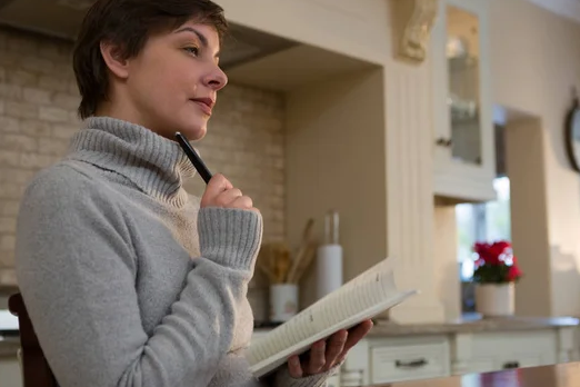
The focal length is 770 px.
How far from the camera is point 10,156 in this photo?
2336 mm

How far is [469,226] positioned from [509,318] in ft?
9.56

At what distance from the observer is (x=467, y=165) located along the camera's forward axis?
3359mm

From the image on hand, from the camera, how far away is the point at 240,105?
3.04 metres

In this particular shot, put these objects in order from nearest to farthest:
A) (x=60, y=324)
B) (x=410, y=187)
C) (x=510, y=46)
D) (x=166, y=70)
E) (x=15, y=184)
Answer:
1. (x=60, y=324)
2. (x=166, y=70)
3. (x=15, y=184)
4. (x=410, y=187)
5. (x=510, y=46)

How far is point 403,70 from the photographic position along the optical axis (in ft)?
9.74

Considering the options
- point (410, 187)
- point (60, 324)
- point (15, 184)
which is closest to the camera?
point (60, 324)

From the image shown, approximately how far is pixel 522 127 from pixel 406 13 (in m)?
1.66

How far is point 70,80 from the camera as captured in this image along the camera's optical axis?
2.51 metres

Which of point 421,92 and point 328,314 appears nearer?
point 328,314

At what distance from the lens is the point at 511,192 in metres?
4.36

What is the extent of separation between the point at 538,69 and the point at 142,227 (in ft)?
12.2

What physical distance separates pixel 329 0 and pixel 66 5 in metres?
0.93

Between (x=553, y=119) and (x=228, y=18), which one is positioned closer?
(x=228, y=18)

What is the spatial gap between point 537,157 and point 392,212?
172cm

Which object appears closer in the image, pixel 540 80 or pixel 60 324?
pixel 60 324

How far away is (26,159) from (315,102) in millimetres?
1220

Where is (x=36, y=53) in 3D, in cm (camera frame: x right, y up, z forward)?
(-81, 44, 243)

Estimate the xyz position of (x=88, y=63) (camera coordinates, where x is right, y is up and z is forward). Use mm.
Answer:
(-299, 192, 1138)

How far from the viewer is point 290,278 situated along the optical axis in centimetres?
293

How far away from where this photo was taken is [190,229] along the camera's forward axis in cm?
116

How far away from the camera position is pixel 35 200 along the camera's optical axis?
919 mm

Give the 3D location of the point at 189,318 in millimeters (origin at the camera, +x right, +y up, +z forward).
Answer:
(-122, -152, 929)
